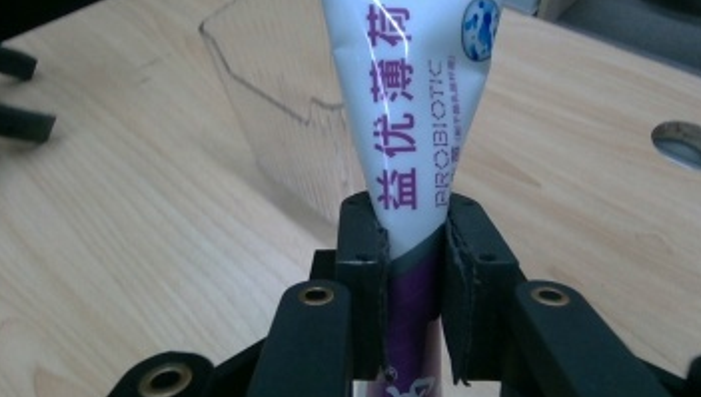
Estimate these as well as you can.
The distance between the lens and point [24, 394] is 22.6cm.
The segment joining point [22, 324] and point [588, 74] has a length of 43.4cm.
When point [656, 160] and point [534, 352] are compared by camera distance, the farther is point [656, 160].
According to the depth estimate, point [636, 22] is 139.7cm from the camera.
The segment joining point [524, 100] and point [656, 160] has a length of 10.2cm.
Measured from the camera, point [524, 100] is 33.9cm away.
